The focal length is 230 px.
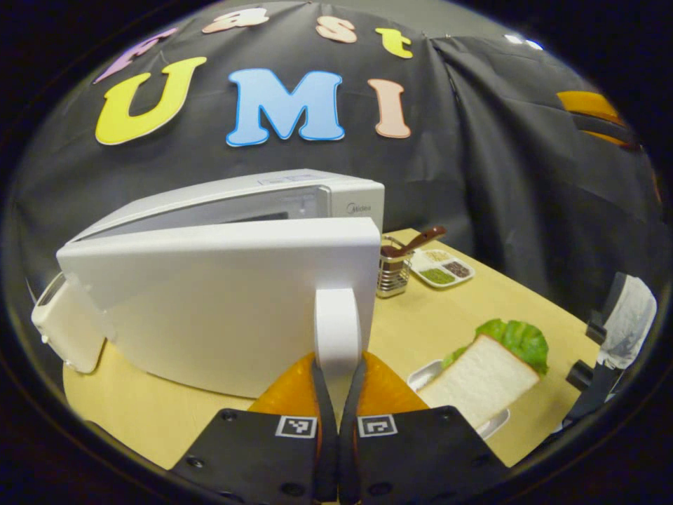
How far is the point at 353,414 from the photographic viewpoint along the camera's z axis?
0.062 m

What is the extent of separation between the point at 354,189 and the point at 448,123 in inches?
35.54

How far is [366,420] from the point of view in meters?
0.054

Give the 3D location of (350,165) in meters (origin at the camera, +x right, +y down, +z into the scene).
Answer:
(0.044, -0.322, 0.684)

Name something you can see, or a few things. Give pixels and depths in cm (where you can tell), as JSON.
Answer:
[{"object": "metal mesh holder", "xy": [393, 273]}, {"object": "small white plate", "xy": [423, 370], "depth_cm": 25.4}, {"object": "white microwave", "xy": [281, 200], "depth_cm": 24.7}]

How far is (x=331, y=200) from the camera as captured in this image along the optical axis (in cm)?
24.7

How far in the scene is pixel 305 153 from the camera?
0.606 meters

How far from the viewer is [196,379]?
0.175 metres

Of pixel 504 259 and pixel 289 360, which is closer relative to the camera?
pixel 289 360

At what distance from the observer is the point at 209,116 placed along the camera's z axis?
42.9 centimetres

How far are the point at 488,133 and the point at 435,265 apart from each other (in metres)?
0.739

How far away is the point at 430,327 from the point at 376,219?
25.5 centimetres

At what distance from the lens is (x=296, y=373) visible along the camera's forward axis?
93 millimetres

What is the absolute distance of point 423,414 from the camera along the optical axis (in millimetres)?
53

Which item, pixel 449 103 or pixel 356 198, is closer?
pixel 356 198

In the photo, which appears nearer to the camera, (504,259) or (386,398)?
(386,398)

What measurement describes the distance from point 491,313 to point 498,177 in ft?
2.229

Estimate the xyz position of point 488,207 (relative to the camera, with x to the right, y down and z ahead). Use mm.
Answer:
(647, -223, 782)
